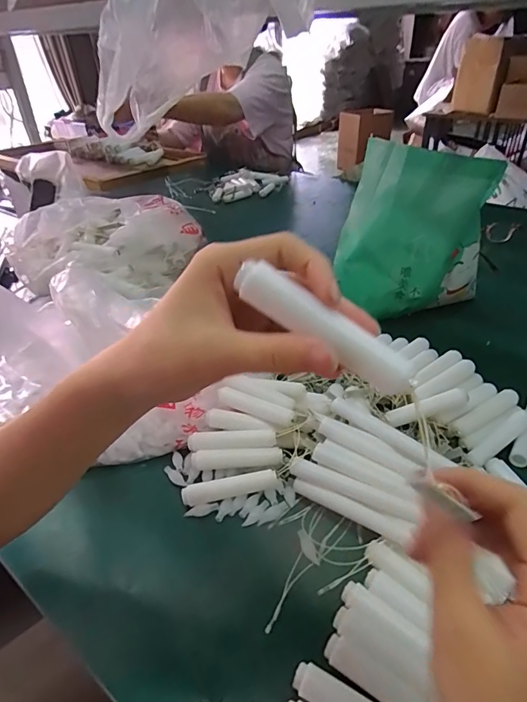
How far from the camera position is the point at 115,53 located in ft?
1.66

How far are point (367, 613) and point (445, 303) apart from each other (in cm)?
49.0

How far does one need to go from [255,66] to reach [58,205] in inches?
36.17

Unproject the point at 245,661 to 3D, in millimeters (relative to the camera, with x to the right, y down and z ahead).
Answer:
(-13, 221, 308)

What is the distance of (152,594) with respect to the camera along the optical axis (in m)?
0.36

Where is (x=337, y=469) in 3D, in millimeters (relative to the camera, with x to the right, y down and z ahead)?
(68, 108, 398)

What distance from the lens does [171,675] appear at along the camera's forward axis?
1.003ft

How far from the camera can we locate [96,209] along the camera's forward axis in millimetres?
752

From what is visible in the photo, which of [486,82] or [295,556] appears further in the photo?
[486,82]

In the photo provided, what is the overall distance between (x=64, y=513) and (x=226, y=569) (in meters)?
0.18

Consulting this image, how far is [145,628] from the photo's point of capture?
0.34 metres

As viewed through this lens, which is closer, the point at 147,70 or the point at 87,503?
the point at 87,503

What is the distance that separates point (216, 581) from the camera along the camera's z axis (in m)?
0.36

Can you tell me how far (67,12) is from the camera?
0.68 meters

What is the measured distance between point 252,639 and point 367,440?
18.8 centimetres

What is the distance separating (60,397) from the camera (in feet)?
0.81

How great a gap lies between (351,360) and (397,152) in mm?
490

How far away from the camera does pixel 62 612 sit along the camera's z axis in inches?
14.09

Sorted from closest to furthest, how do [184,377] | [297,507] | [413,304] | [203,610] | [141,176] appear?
[184,377] < [203,610] < [297,507] < [413,304] < [141,176]

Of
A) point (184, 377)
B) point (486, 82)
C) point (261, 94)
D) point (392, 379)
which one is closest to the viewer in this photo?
point (392, 379)

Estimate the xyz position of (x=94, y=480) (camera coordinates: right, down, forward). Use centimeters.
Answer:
(-17.7, 13.6, 45.4)

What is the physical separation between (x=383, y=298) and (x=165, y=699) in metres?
0.53
